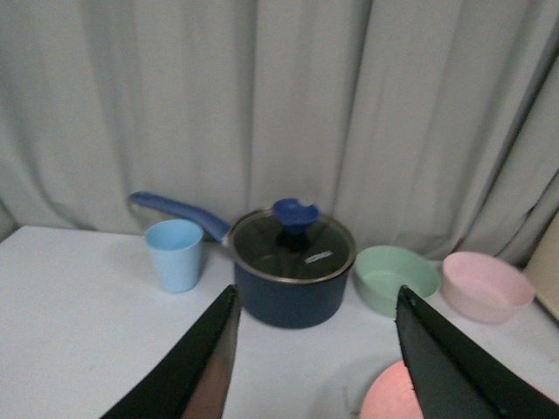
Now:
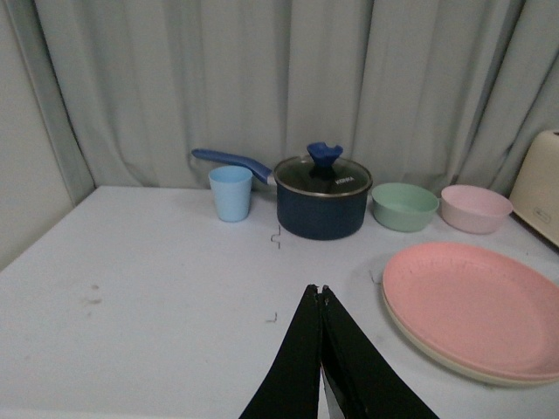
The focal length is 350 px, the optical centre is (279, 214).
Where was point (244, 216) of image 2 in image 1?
[192, 285]
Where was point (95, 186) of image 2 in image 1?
[16, 225]
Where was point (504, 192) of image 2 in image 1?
[520, 259]
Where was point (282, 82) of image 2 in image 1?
[246, 118]
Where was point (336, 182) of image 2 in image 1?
[308, 261]
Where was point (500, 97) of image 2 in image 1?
[525, 152]
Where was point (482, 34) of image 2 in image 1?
[511, 73]
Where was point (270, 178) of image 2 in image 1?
[226, 239]
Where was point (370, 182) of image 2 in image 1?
[353, 257]
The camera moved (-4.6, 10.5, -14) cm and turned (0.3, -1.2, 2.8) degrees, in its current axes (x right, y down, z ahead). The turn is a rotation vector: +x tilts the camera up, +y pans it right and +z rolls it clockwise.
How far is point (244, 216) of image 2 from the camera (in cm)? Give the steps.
Match in image 1: (192, 285)
Lens distortion: small
With the camera's turn undone = (192, 285) rotated by (-0.3, 1.2, -2.8) degrees = (203, 291)
Shift in y = 291 − 216 = 75 px
Pixels from centre = 291 − 214 = 77 px
Depth = (focal length × move down − pixels from centre × move ahead) / shift = (350 × 10.5 − 77 × (-14)) / 75 = (3675 − (-1078)) / 75 = 4753 / 75 = 63.4 cm
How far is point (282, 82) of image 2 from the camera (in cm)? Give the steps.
Match in image 1: (246, 118)
Lens distortion: small
With the camera's turn undone = (246, 118) rotated by (-0.3, 1.2, -2.8) degrees = (249, 122)
Shift in y = 122 − 82 = 40 px
Pixels from centre = 122 − 214 = -92 px
Depth = (focal length × move down − pixels from centre × move ahead) / shift = (350 × 10.5 − (-92) × (-14)) / 40 = (3675 − 1288) / 40 = 2387 / 40 = 59.7 cm
